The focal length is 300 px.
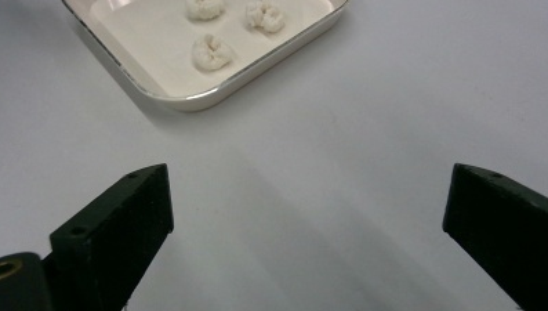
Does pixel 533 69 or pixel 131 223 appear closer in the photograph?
pixel 131 223

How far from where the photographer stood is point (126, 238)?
0.069 metres

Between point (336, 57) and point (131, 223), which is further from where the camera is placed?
point (336, 57)

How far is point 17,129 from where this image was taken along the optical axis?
16.3cm

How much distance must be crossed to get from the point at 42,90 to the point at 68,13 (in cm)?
7.2

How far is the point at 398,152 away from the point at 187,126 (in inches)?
4.36

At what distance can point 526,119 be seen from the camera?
0.160 meters

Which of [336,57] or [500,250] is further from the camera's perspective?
[336,57]

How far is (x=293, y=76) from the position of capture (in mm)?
177

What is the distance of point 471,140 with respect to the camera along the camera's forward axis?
154 millimetres

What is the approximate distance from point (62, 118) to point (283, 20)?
0.141 metres

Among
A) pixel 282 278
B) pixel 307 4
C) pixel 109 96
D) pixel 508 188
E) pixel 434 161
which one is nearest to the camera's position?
pixel 508 188

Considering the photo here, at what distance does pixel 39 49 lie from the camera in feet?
0.637

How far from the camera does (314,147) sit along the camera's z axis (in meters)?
0.153

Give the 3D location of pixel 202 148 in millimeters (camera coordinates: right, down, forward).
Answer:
(-37, -4, 154)

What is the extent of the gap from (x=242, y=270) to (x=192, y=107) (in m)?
0.084

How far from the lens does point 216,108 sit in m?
0.167

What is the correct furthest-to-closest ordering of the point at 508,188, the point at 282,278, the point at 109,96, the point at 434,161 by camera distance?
the point at 109,96 > the point at 434,161 > the point at 282,278 > the point at 508,188

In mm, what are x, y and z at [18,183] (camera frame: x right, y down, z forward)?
(-124, 13, 147)

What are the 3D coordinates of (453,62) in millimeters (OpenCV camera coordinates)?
(110, -57, 181)

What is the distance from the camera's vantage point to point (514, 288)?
6.9 cm

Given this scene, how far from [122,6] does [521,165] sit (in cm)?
26.3

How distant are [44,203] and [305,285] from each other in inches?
4.92
